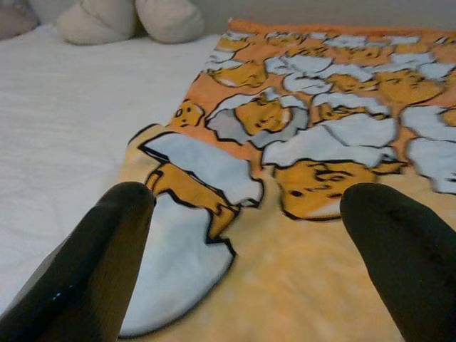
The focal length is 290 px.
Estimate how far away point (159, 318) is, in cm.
18.6
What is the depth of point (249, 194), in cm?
31.4
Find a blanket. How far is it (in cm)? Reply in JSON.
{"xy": [295, 114], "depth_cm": 48.8}
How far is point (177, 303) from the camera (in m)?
0.195
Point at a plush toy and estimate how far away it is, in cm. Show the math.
Pixel: (94, 21)
Opposite edges: (57, 22), (203, 22)
Span in pixels = 203 - 57 = 146 px
True span ~ 46.0 cm
Distance = focal length * true span / span in pixels = 290 * 46.0 / 146 = 91.4 cm
